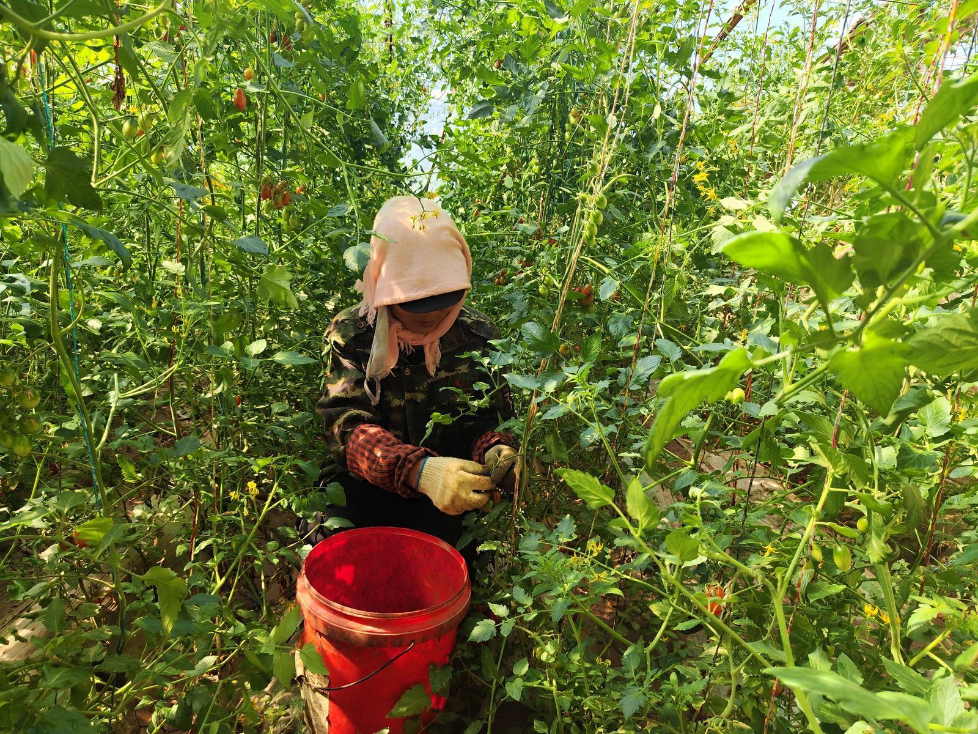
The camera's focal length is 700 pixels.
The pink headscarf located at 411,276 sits 5.2 feet from the camera.
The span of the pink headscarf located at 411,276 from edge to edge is 0.8 feet.
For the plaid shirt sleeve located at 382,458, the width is 0.4 feet.
